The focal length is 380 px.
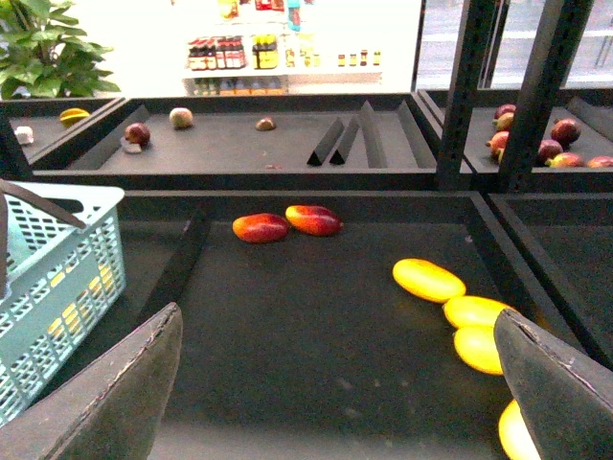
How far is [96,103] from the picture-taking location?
1584 mm

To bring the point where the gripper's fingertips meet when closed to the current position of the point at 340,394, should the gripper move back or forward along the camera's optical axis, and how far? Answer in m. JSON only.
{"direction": "forward", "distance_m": 0.431}

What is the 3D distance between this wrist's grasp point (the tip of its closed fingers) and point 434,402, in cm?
49.2

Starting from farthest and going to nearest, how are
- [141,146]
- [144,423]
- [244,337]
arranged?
[141,146]
[244,337]
[144,423]

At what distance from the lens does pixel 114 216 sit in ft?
2.043

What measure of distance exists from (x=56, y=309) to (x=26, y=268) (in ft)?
0.334

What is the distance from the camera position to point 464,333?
56.1 cm

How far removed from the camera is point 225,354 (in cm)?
58.8

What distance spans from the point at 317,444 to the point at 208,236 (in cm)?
52.2

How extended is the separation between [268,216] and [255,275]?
159 mm

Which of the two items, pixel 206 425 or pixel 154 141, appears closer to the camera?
pixel 206 425

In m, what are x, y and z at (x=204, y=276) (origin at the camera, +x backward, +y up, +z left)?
(-0.743, -0.081, 0.199)

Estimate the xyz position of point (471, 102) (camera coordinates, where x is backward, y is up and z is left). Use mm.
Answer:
(-774, 271, -337)

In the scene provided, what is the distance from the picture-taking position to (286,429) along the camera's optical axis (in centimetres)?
49.0

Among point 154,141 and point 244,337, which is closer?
point 244,337

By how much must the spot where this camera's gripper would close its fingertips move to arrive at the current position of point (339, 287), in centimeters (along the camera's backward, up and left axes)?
(-60.5, -7.6, -5.2)

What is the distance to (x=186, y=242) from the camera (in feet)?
2.594

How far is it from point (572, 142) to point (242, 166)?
3.374 feet

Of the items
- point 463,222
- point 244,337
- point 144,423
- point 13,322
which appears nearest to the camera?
point 144,423

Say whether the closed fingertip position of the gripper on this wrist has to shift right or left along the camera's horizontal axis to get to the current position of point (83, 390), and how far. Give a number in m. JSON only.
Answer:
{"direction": "left", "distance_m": 0.049}

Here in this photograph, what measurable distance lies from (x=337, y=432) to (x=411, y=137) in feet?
3.483

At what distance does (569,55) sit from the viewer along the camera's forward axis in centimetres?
69.8

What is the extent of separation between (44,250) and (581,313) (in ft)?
2.445

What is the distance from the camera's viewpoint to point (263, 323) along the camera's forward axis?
2.102ft

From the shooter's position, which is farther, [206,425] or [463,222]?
[463,222]

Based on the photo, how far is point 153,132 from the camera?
142.4cm

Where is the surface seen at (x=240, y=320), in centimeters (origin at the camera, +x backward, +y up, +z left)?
(-64.7, -14.5, 11.2)
